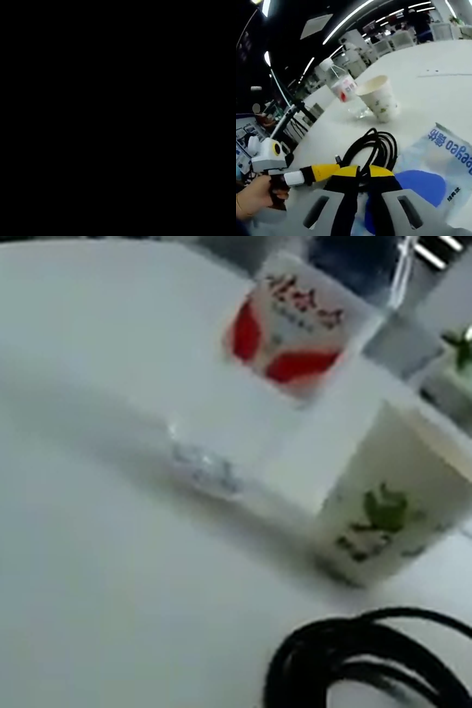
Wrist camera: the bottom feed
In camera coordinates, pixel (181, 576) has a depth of 0.17m.
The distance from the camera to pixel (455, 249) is 4.88m.
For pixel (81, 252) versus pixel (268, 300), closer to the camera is pixel (268, 300).
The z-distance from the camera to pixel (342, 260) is 0.17m.
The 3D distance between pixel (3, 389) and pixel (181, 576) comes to 0.13m.
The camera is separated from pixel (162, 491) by 0.21m.
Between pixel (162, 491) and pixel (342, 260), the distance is 0.12m.
